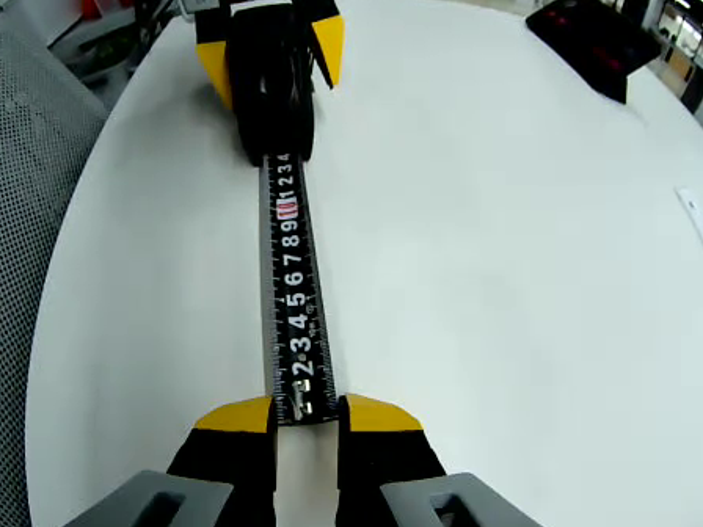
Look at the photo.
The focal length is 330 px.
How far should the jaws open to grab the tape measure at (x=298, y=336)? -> 2.4 centimetres
